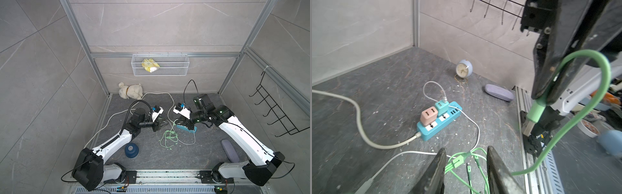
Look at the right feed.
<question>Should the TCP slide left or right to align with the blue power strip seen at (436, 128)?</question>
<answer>left</answer>
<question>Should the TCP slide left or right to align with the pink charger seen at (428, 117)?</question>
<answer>left</answer>
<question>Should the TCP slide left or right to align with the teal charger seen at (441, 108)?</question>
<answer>left</answer>
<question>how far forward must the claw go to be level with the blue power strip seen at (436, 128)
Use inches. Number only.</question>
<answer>7.2</answer>
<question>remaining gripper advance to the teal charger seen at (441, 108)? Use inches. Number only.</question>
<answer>8.4</answer>
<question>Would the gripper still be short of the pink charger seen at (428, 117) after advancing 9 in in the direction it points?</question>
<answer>no</answer>
